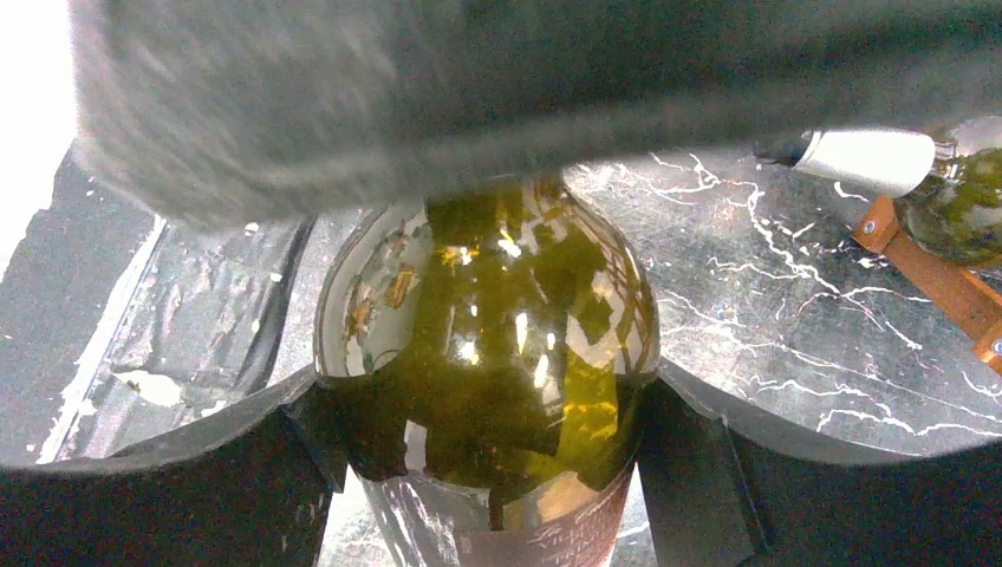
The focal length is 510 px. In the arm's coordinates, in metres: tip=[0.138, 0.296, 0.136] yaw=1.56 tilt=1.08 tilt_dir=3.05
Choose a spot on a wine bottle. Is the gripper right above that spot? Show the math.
Wine bottle: at (488, 310)
Going straight down, the gripper lands at: (495, 354)
Offset right in the image ≈ -0.012 m
Offset up in the image ≈ 0.003 m
Image right, in the arm's axes = (cos(yaw), sin(yaw)) = (cos(1.56), sin(1.56)) = (0.011, 1.000)
Image up, in the arm's axes = (-sin(yaw), cos(yaw)) = (-1.000, 0.011)
Move = offset right · image right + offset up · image up = -0.012 · (0.011, 1.000) + 0.003 · (-1.000, 0.011) = (-0.003, -0.012) m
Target = tip + move = (0.138, 0.296) + (-0.003, -0.012) = (0.135, 0.284) m
Distance to move = √((-0.003)² + (-0.012)²) = 0.012 m
Lined up (within 0.02 m)? 0.012 < 0.02, so yes
